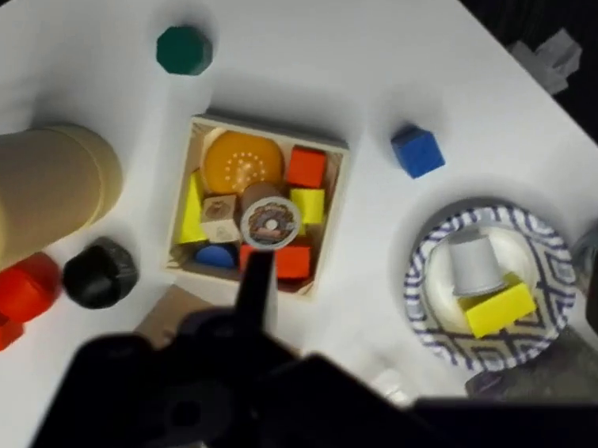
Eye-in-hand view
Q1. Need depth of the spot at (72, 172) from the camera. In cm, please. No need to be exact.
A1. approximately 45cm

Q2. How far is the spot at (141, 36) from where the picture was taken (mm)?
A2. approximately 508mm

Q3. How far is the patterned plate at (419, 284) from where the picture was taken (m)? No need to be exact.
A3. approximately 0.52m

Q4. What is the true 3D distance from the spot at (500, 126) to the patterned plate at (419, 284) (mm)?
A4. approximately 160mm

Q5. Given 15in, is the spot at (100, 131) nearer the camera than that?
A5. no

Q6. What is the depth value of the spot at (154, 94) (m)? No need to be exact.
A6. approximately 0.52m

